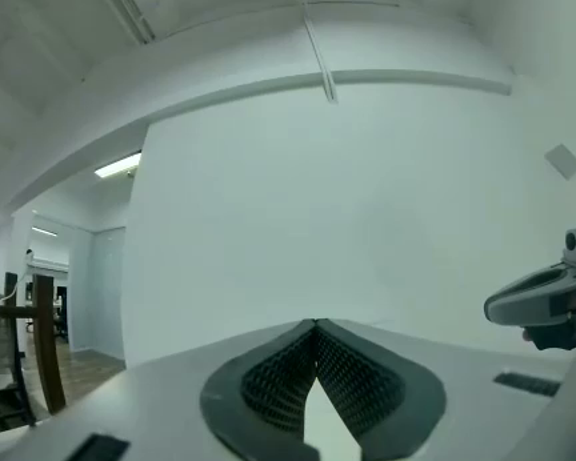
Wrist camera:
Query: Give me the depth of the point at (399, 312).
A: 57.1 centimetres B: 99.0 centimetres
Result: A
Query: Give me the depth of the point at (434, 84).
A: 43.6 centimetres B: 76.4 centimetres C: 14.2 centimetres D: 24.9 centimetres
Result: B
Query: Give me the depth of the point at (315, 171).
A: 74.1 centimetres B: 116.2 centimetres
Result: A
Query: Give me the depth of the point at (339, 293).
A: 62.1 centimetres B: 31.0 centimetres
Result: A
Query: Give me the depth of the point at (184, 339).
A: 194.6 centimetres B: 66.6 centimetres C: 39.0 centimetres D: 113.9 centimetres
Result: B
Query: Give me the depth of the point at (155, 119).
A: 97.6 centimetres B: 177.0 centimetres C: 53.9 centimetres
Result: A
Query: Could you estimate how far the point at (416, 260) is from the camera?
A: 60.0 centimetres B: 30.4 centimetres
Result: A
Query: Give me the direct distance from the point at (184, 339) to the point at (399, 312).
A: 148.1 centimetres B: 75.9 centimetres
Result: B
